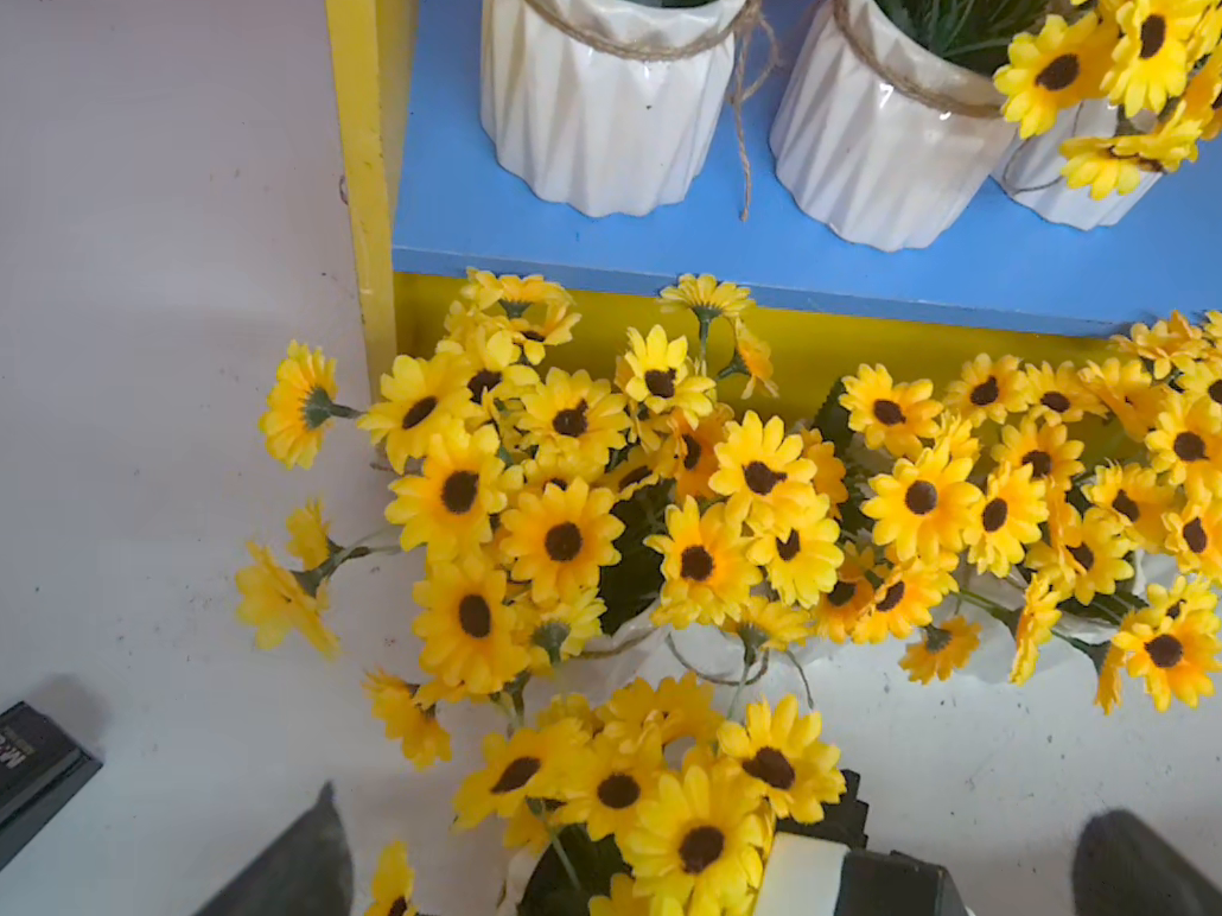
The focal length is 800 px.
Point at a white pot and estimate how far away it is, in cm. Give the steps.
Location: (882, 164)
Edges: (795, 65), (969, 201)
Size in the image = √((969 − 795)² + (201 − 65)²) = 221 px
True size ≈ 8.6 cm
Distance from the camera = focal length × true size ÷ size in the image = 800 × 8.6 ÷ 221 = 31.1 cm
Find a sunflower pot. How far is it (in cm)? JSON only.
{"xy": [1031, 179], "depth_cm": 35.8}
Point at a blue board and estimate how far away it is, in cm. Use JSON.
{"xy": [1221, 243], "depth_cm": 41.3}
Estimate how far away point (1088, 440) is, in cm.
34.1
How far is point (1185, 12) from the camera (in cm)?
22.8
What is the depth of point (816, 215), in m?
0.331
